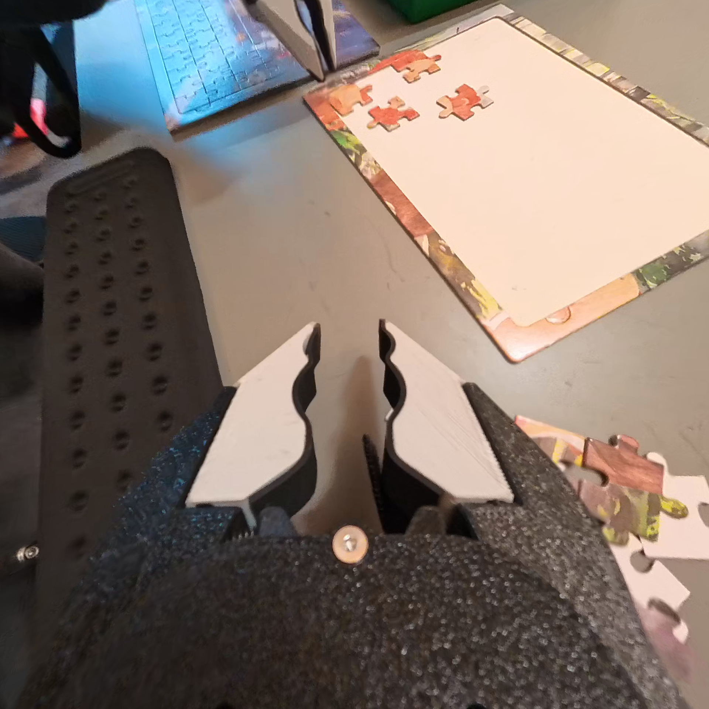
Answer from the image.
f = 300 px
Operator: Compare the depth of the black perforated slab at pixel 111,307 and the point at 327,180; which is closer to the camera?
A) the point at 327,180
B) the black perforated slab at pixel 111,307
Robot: B)
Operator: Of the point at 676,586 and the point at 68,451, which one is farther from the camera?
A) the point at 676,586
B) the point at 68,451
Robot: B)
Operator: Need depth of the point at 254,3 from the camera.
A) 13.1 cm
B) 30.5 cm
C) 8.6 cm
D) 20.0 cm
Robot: D)
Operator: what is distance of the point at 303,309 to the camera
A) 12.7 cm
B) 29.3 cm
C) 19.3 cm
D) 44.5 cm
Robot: C)
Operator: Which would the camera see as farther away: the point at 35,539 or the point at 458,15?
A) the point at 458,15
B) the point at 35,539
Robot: A)
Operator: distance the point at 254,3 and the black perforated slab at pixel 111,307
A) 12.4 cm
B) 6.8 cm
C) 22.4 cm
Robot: C)
